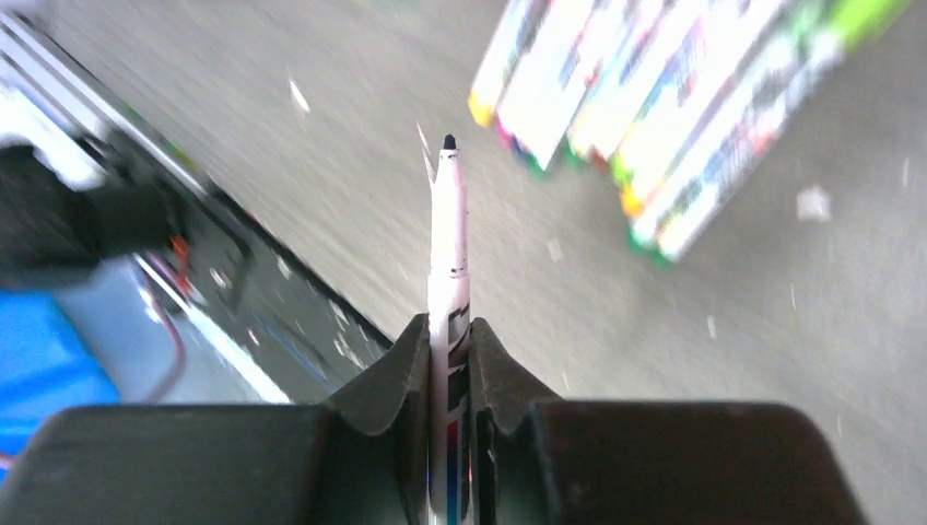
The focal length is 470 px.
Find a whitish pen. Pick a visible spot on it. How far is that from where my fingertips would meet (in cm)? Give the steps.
Where the fingertips would meet: at (448, 326), depth ≈ 14.9 cm
Whitish pen: at (448, 278), depth ≈ 12.8 cm
Ahead = object depth − fingertip depth = 12.8 − 14.9 = -2.1 cm
Right of the fingertips ≈ 0.1 cm
Down from the fingertips ≈ -1.5 cm
Distance = √(ahead² + right² + down²) = √((-2.1)² + 0.1² + (-1.5)²) = 2.6 cm
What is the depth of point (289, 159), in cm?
31.9
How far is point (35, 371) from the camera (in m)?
0.495
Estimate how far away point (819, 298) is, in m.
0.185
